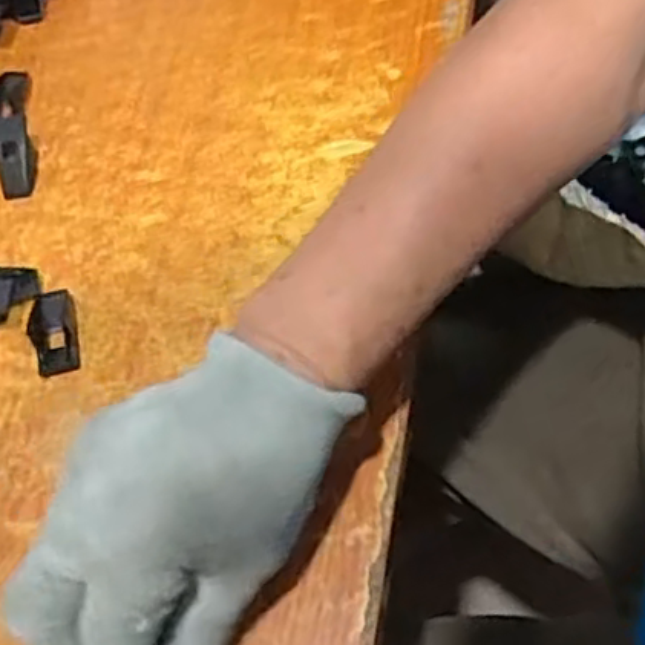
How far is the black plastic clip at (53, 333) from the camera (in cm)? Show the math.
Edge pixels: (47, 292), (60, 375)
Physical size ≈ 3.9 cm
Size in pixels = sqrt((60 - 47)^2 + (375 - 292)^2) = 84 px
Focal length ≈ 900 px
Depth = focal length * physical size / size in pixels = 900 * 3.9 / 84 = 41.8 cm
